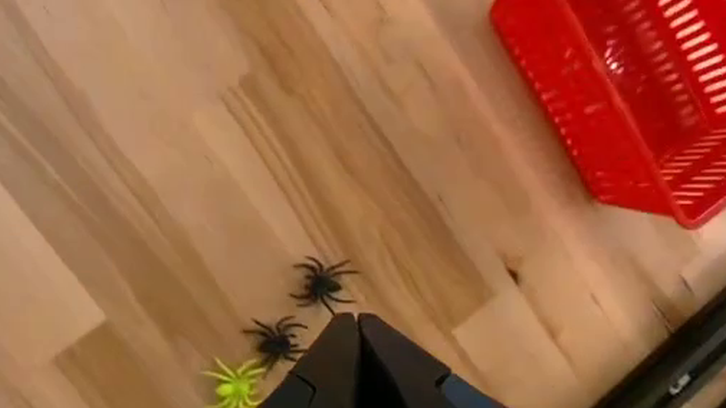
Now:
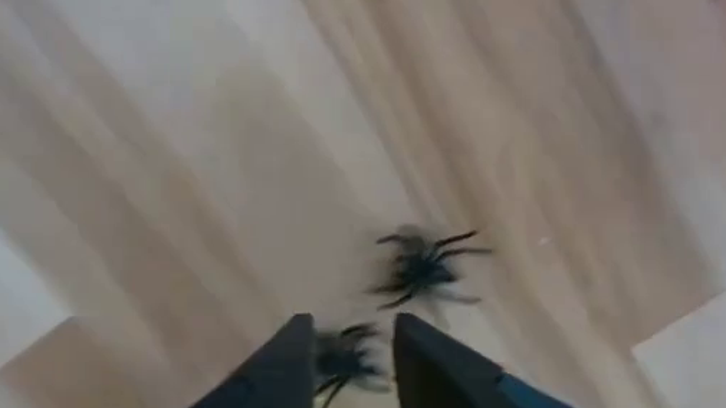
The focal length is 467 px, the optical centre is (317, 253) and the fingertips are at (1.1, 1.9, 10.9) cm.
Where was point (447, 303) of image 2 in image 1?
[337, 303]
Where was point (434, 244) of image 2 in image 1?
[328, 269]
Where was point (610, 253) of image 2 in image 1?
[428, 272]
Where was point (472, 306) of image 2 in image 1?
[350, 305]
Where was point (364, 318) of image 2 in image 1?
[289, 313]
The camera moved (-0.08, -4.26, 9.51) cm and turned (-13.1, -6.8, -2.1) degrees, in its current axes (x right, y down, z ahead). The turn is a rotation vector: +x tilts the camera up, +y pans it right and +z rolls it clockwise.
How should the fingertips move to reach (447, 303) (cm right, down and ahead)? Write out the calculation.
In image 1: (337, 303)
Lens distortion: small
With the camera's turn undone = (337, 303) rotated by (13.1, 6.8, 2.1) degrees = (393, 197)
Shift in y = 197 - 303 = -106 px
Pixels from centre = 197 - 253 = -56 px
Depth = (focal length * move down - pixels from centre * move ahead) / shift = (467 * (-4.26) - (-56) * 9.51) / (-106) = (-1989.42 - (-532.56)) / (-106) = -1456.86 / (-106) = 13.7 cm
Right of the camera = (x - centre x) * depth / focal length = (447 - 317) * 13.7 / 467 = 3.8 cm
Down from the camera = (y - centre y) * depth / focal length = (303 - 253) * 13.7 / 467 = 1.5 cm
Offset = (right, down, depth) - fingertips = (3.8, 1.5, 13.7) - (1.1, 1.9, 10.9) = (2.7, -0.4, 2.8) cm
If I closed now, would that point be between the fingertips? no
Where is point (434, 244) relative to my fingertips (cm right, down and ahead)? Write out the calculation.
In image 1: (328, 269)
Lens distortion: small
With the camera's turn undone = (328, 269) rotated by (13.1, 6.8, 2.1) degrees = (386, 162)
Shift in y = 162 - 244 = -82 px
Pixels from centre = 162 - 253 = -91 px
Depth = (focal length * move down - pixels from centre * move ahead) / shift = (467 * (-4.26) - (-91) * 9.51) / (-82) = (-1989.42 - (-865.41)) / (-82) = -1124.01 / (-82) = 13.7 cm
Right of the camera = (x - centre x) * depth / focal length = (434 - 317) * 13.7 / 467 = 3.4 cm
Down from the camera = (y - centre y) * depth / focal length = (244 - 253) * 13.7 / 467 = -0.3 cm
Offset = (right, down, depth) - fingertips = (3.4, -0.3, 13.7) - (1.1, 1.9, 10.9) = (2.3, -2.2, 2.8) cm
If I closed now, would that point be between the fingertips? no
